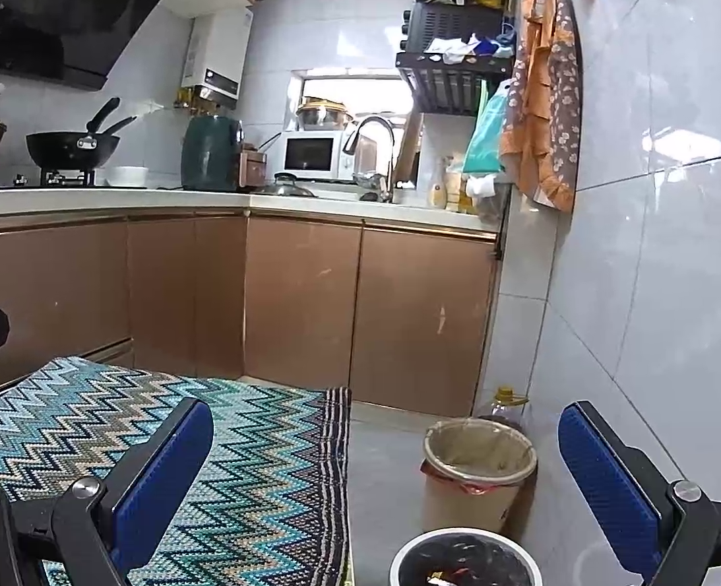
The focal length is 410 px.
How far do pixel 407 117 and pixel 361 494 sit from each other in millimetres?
1554

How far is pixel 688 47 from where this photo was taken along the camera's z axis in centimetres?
28.9

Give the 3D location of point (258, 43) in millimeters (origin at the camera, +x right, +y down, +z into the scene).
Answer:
(-592, -1379, 1909)

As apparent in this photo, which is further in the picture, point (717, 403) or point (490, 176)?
point (490, 176)

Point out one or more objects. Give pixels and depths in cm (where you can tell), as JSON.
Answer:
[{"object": "tiled wall", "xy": [707, 263], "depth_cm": 28.9}, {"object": "beige bin", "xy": [479, 471]}, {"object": "white counter", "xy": [47, 200], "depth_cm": 63.7}, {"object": "plastic oil bottle", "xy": [502, 405], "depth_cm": 104.0}]

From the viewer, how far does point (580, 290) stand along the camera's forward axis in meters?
0.747

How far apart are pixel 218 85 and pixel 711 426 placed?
2.096 metres

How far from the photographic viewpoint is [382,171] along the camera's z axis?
1844 millimetres

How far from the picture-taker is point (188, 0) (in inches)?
51.14

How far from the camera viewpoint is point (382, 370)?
1436mm

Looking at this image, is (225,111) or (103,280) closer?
(103,280)

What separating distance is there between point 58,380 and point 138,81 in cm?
137.2

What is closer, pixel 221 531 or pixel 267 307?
pixel 221 531

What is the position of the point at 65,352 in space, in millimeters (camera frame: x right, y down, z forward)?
(-674, 138, 742)

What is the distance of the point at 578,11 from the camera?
76.7 cm

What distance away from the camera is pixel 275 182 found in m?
1.793

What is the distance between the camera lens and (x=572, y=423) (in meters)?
0.096

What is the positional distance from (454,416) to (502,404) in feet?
1.278
